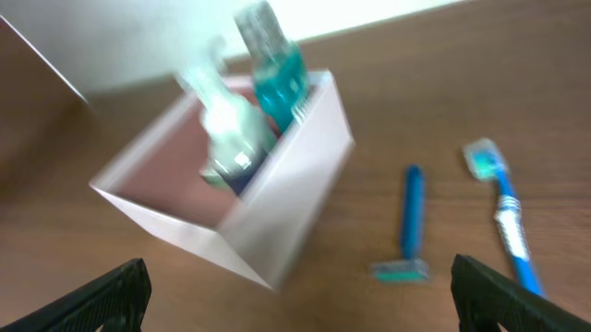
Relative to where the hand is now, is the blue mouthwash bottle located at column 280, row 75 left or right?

Hmm, left.

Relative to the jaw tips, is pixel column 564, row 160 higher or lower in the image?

Pixel column 564, row 160 is higher in the image.

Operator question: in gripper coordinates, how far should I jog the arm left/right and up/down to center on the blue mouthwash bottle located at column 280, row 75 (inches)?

The gripper should go 0.5 inches left and 1.4 inches up.

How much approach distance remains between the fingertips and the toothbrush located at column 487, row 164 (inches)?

Roughly 6.2 inches.

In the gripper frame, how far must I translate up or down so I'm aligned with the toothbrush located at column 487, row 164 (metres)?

In gripper coordinates, the vertical correction needed to align with the toothbrush located at column 487, row 164 is 0.032 metres down.

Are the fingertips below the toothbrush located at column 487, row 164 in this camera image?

Yes.

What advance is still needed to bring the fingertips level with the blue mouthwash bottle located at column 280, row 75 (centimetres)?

18.1 centimetres ahead.

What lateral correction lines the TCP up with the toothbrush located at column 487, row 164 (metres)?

Approximately 0.162 metres right.

